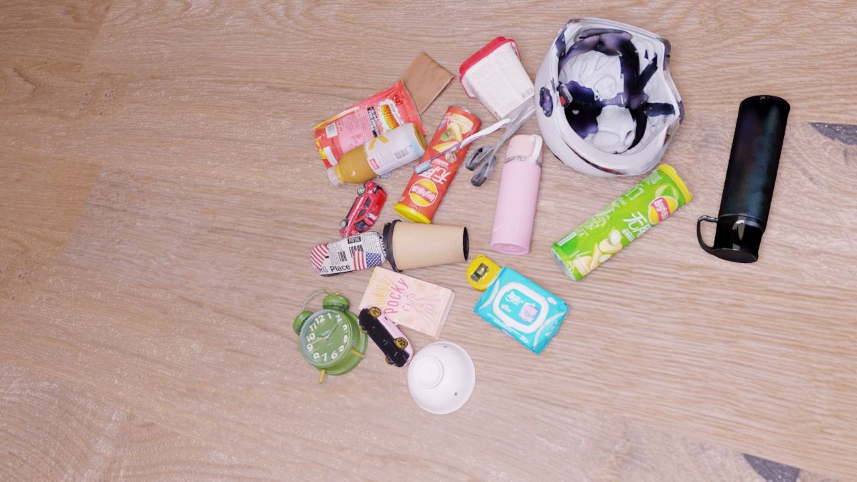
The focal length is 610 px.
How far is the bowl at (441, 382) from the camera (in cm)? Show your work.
Edge pixels: (441, 341), (441, 414)
Real size across the line of sight ≈ 11.8 cm
Size in the image = 414 − 341 = 73 px
Distance = focal length × real size ÷ size in the image = 610 × 11.8 ÷ 73 = 98.6 cm
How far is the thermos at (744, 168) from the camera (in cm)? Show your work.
Edge pixels: (767, 95), (722, 259)
Real size across the line of sight ≈ 25.0 cm
Size in the image = √((767 − 722)² + (259 − 95)²) = 170 px
Distance = focal length × real size ÷ size in the image = 610 × 25.0 ÷ 170 = 89.7 cm
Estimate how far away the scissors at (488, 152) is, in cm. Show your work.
Edge pixels: (532, 99), (472, 184)
Real size across the line of sight ≈ 17.9 cm
Size in the image = √((532 − 472)² + (184 − 99)²) = 104 px
Distance = focal length × real size ÷ size in the image = 610 × 17.9 ÷ 104 = 105.0 cm
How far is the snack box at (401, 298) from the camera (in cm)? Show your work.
Edge pixels: (367, 285), (447, 315)
Real size across the line of sight ≈ 14.8 cm
Size in the image = √((447 − 367)² + (315 − 285)²) = 85 px
Distance = focal length × real size ÷ size in the image = 610 × 14.8 ÷ 85 = 106.2 cm
